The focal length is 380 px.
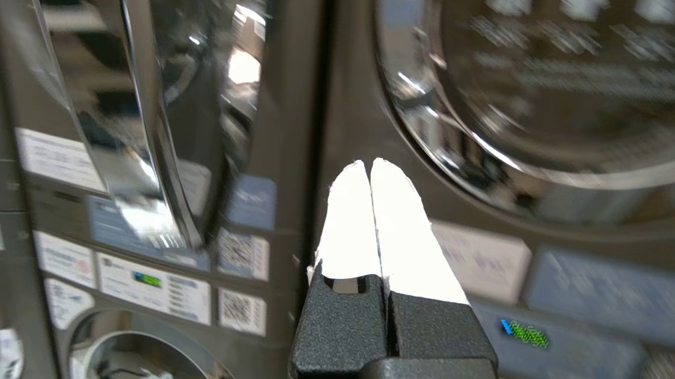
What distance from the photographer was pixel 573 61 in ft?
1.439

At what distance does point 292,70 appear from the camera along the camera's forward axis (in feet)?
1.979

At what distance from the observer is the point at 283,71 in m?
0.605

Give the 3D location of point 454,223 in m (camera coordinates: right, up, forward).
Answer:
(0.165, -0.048, 0.550)

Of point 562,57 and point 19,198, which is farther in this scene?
point 19,198

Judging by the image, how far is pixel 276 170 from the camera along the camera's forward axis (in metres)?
0.657

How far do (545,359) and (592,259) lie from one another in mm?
174

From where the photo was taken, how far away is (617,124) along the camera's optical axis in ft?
1.453

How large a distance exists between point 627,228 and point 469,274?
0.665 feet

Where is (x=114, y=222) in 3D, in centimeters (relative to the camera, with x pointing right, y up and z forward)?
(-44.9, -6.6, 77.8)

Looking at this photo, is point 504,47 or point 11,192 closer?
point 504,47

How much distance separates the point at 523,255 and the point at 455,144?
0.588ft

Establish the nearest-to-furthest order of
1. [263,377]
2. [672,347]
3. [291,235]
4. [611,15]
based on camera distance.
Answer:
[611,15], [672,347], [291,235], [263,377]

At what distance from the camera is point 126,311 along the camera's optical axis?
2.849ft

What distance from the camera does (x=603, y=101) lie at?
1.445 feet

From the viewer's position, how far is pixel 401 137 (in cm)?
54.3

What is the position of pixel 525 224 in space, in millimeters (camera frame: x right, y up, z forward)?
(250, -46, 513)

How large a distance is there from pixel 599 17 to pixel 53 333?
1.375 metres

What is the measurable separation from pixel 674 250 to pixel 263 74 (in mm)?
603

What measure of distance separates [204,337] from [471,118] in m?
0.691

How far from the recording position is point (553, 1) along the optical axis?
426mm

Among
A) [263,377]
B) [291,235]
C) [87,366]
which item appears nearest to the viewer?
[291,235]
